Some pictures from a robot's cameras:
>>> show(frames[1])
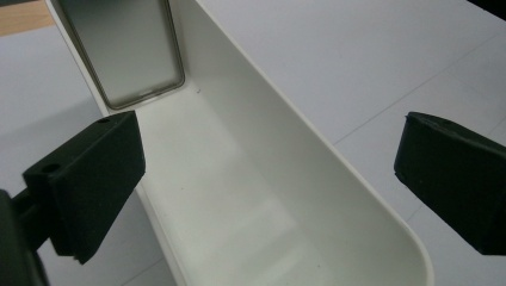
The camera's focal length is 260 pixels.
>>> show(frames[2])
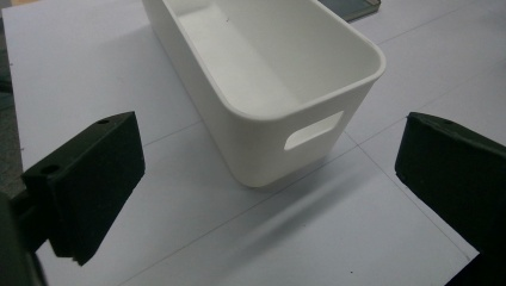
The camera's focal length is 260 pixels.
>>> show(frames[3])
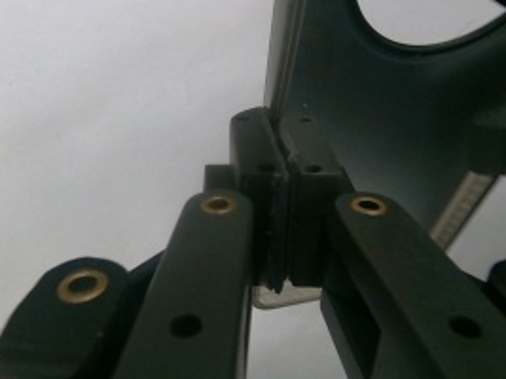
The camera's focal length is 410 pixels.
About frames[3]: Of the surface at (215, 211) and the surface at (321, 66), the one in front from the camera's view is the surface at (215, 211).
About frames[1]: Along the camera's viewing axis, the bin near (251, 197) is 0.211 m out.
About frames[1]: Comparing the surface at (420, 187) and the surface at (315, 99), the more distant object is the surface at (315, 99).
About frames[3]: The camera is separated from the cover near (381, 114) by 0.123 m.
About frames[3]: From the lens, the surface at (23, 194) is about 0.210 m away.
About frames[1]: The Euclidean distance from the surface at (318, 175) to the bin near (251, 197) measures 0.073 m.
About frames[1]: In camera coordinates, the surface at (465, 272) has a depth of 0.204 m.
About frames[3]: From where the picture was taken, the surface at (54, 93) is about 0.246 m away.
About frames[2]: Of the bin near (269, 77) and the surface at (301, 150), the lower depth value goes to the surface at (301, 150).
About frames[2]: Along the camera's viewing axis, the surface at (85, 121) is 0.231 m out.
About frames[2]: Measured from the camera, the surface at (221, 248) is 0.173 m away.
